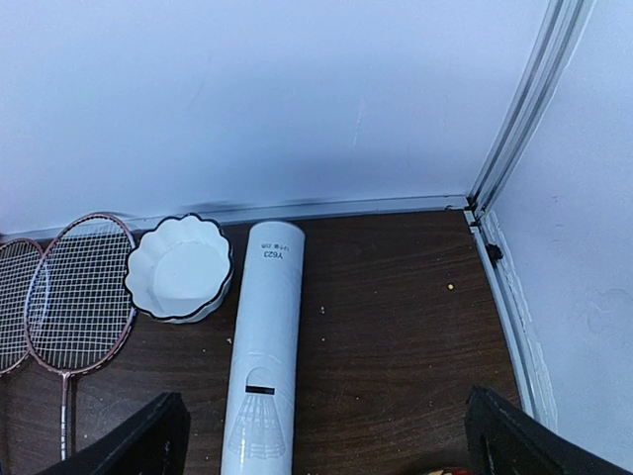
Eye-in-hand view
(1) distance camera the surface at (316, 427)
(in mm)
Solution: 308 millimeters
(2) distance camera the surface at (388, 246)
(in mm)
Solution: 430 millimeters
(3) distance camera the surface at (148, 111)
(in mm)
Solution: 325 millimeters
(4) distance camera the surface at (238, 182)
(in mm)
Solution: 433 millimeters
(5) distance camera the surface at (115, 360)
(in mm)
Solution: 336 millimeters
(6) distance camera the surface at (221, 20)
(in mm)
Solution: 257 millimeters
